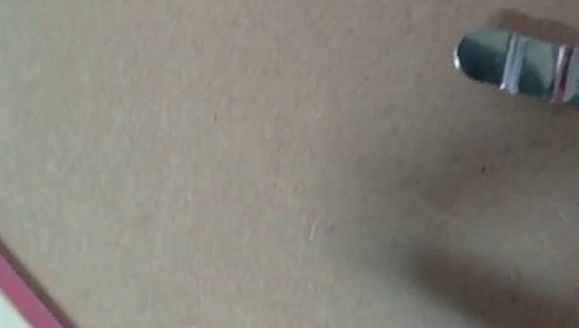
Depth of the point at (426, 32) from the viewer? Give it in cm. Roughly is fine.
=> 11 centimetres
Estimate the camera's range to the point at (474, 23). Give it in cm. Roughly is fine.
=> 10 centimetres
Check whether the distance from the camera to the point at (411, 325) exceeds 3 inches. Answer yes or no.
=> yes
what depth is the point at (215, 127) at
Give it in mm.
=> 145 millimetres
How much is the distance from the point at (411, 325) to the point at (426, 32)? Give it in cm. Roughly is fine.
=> 5 centimetres
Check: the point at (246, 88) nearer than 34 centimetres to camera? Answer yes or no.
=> yes
